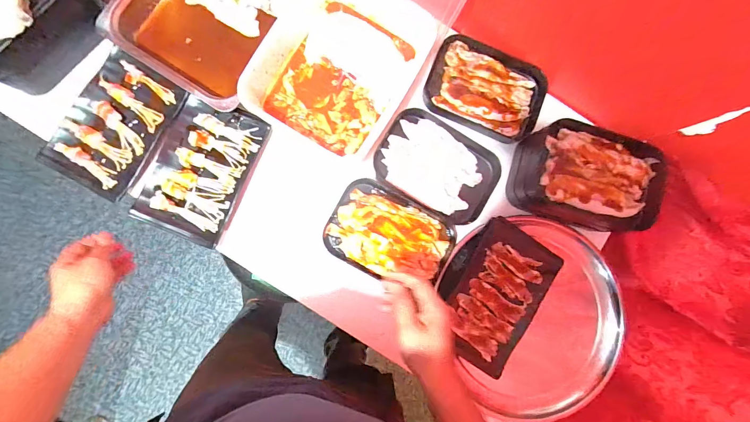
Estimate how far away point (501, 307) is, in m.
0.59
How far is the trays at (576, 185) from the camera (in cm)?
62.0
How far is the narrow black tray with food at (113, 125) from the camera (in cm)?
58.8
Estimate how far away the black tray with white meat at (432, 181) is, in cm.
63.5
